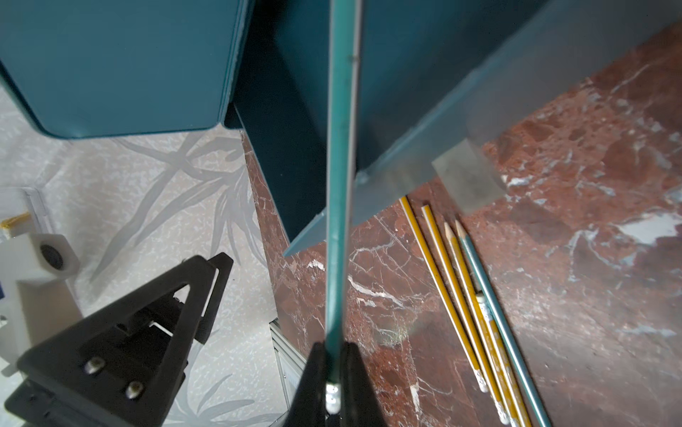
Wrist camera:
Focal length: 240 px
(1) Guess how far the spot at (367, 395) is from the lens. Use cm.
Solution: 6.6 centimetres.
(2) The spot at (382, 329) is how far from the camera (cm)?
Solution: 31.0 centimetres.
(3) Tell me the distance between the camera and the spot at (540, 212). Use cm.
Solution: 16.0 centimetres.
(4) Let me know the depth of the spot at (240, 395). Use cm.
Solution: 64.1 centimetres.
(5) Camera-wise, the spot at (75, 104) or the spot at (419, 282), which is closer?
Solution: The spot at (75, 104).
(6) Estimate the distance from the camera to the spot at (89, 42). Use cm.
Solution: 9.0 centimetres.
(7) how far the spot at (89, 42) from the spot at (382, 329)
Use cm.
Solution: 33.5 centimetres.
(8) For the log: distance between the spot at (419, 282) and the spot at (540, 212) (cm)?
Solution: 12.2 centimetres.
